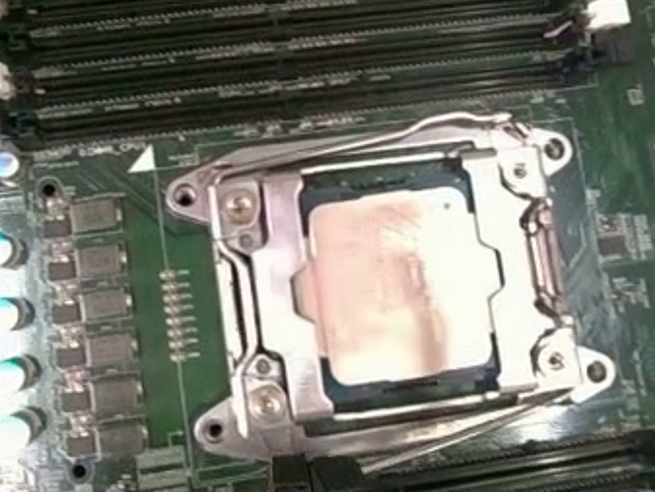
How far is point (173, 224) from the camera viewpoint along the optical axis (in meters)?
0.18

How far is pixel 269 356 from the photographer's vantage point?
0.600 feet

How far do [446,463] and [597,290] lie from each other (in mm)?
58

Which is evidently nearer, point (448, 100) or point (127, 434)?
point (127, 434)

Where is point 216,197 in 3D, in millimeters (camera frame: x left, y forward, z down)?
(26, 181, -12)

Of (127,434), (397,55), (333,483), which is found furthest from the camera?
(397,55)

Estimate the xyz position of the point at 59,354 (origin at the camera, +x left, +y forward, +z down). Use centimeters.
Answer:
(6.3, 17.7, 2.5)

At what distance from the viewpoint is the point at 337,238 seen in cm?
18.3

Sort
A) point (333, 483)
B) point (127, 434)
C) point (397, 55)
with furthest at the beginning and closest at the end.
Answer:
point (397, 55)
point (127, 434)
point (333, 483)

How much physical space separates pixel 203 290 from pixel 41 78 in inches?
2.51

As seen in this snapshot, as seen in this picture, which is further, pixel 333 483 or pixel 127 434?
pixel 127 434

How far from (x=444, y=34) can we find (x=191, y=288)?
9.1 cm

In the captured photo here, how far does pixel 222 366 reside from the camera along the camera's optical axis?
0.18m

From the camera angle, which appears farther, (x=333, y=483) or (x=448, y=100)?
(x=448, y=100)

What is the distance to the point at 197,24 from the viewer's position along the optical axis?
0.608 ft

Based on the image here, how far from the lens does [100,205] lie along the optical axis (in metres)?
0.17

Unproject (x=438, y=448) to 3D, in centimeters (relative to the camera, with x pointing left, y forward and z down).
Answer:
(-2.6, 18.9, 4.8)

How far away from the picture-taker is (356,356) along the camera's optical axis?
0.18 meters

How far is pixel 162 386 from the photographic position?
7.14 inches

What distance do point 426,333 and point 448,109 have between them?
57 mm

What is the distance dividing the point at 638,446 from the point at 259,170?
11.4cm

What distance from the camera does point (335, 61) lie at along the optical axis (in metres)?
0.19
